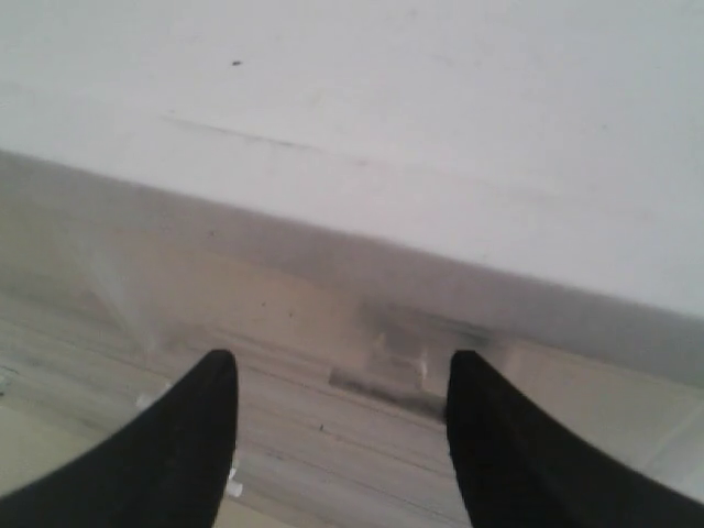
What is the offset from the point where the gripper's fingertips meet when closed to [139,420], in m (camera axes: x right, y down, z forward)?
(-0.032, -0.004, -0.037)

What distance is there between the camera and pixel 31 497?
64 millimetres

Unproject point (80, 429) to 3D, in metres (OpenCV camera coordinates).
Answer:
(-0.158, 0.112, 0.322)

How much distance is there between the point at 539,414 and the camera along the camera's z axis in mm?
87

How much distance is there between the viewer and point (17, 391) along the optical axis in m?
0.33

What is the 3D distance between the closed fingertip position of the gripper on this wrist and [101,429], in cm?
25.8

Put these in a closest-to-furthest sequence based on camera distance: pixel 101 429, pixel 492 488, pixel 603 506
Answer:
pixel 603 506
pixel 492 488
pixel 101 429

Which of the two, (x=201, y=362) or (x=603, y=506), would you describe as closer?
(x=603, y=506)

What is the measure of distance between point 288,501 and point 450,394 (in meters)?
0.20

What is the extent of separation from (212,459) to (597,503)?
0.06 m

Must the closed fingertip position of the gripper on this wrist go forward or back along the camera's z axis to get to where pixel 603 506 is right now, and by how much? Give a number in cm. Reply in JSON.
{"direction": "back", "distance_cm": 5.7}

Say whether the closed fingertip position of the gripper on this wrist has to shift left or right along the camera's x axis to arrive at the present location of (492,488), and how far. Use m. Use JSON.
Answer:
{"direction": "right", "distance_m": 0.024}

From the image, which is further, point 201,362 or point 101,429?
point 101,429

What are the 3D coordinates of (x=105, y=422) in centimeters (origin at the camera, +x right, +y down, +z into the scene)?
(-13.9, 10.4, 31.1)

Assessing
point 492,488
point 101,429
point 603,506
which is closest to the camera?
point 603,506

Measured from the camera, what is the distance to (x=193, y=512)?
0.09 m

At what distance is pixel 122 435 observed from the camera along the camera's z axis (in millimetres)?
79

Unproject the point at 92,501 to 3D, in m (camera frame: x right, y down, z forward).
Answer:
(-0.030, 0.030, 0.063)

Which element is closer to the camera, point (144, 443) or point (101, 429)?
point (144, 443)

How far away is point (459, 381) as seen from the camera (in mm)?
109

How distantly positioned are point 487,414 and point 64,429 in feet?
1.02

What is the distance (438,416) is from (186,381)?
3.35 inches

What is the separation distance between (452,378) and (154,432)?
6.0cm

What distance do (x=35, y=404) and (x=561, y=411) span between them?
12.52 inches

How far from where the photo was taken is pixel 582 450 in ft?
0.26

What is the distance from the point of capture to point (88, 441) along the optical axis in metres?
0.32

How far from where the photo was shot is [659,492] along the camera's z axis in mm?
68
